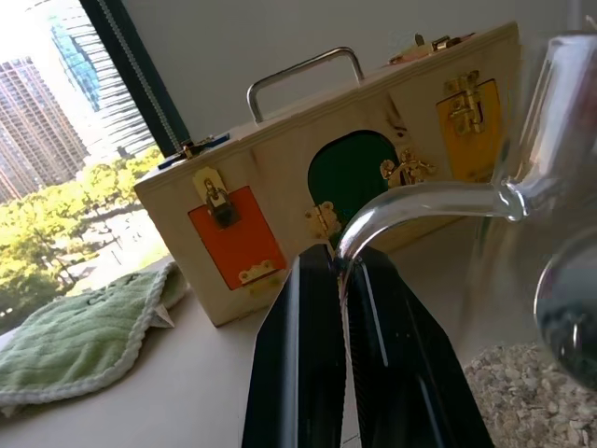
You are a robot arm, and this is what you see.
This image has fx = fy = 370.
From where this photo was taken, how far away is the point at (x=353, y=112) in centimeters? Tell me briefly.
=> The point at (x=353, y=112) is at a depth of 24.8 centimeters.
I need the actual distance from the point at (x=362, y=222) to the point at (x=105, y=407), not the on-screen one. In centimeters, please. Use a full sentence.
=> In the real scene, the point at (x=362, y=222) and the point at (x=105, y=407) are separated by 27.9 centimeters, point to point.
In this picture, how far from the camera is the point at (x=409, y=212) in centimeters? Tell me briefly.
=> The point at (x=409, y=212) sits 8.7 centimeters from the camera.
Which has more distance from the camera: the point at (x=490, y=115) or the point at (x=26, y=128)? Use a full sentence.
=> Of the point at (x=26, y=128) and the point at (x=490, y=115), the camera is farther from the point at (x=26, y=128).
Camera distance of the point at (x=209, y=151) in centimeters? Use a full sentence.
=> Looking through the camera, the point at (x=209, y=151) is about 25.2 centimeters away.
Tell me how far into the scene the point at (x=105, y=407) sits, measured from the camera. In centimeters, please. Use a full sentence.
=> The picture puts the point at (x=105, y=407) at a depth of 27.1 centimeters.
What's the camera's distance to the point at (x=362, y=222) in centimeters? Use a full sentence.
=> Relative to the camera, the point at (x=362, y=222) sits at a depth of 8.8 centimeters.
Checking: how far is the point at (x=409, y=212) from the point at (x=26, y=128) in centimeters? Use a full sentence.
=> The point at (x=409, y=212) and the point at (x=26, y=128) are 95.1 centimeters apart.
